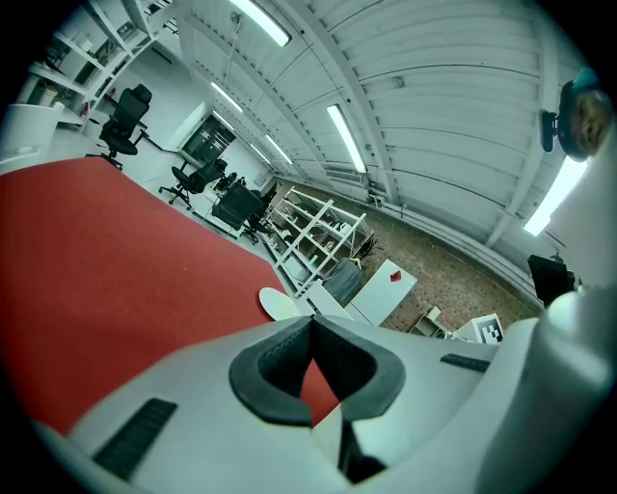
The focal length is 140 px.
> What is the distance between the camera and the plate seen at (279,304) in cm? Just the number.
41
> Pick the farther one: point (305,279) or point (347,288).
point (305,279)
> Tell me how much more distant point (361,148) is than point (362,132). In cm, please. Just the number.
32
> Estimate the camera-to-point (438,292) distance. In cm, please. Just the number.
178
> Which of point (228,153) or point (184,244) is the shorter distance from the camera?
point (184,244)
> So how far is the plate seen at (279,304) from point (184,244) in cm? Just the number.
31
